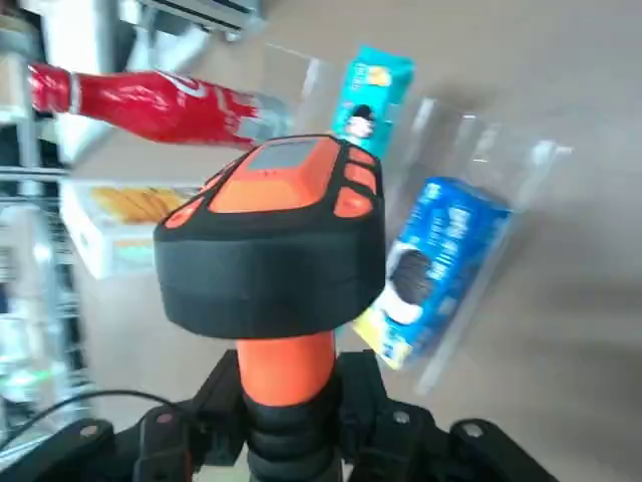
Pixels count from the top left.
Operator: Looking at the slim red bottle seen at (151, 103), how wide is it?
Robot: Approximately 4.9 centimeters.
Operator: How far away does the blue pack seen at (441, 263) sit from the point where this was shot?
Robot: About 33.0 centimeters from the camera.
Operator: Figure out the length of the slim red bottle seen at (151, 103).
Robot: Around 18.3 centimeters, longest side.
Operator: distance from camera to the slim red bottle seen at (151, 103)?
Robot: Depth: 27.1 centimeters.
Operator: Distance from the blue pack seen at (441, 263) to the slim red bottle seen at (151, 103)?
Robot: Approximately 25.6 centimeters.
